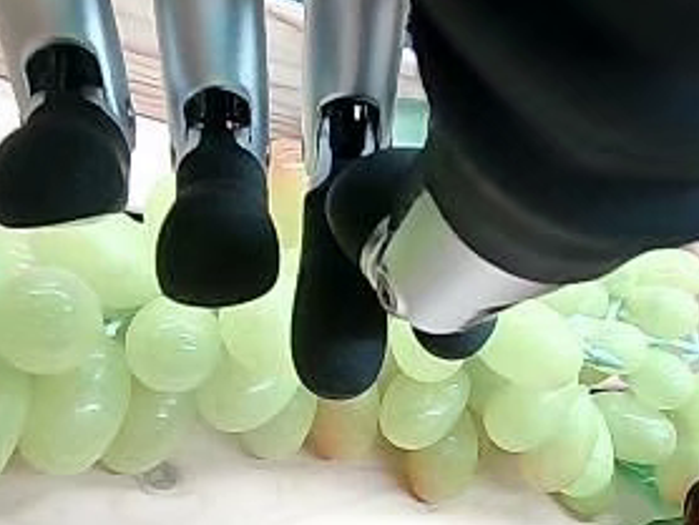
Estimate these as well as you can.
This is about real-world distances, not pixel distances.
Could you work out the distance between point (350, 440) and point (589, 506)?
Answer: It's about 8.2 cm.
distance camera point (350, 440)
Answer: 20.5 cm from the camera.
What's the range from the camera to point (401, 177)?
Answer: I'd say 11.4 cm.
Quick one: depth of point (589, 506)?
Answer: Roughly 23.1 cm.
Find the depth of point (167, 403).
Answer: The camera is 16.8 cm from point (167, 403).
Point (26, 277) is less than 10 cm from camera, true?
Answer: no
